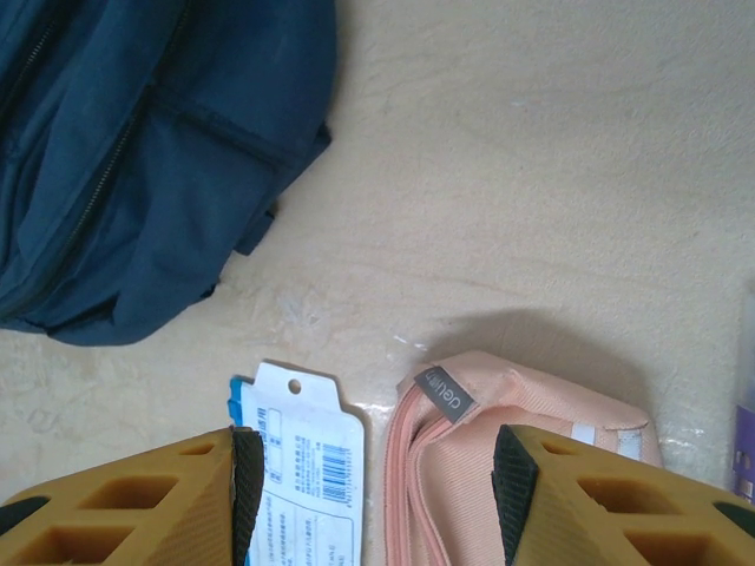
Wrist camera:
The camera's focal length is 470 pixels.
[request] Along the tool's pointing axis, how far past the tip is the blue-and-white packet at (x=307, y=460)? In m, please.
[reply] 0.103 m
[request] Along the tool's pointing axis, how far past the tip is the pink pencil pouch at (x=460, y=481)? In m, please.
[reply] 0.066 m
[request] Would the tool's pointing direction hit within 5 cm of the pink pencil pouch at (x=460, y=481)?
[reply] nope
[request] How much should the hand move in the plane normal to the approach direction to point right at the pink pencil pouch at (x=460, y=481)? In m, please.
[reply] right by 0.034 m / down by 0.088 m
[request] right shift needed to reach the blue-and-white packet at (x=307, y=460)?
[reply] nope
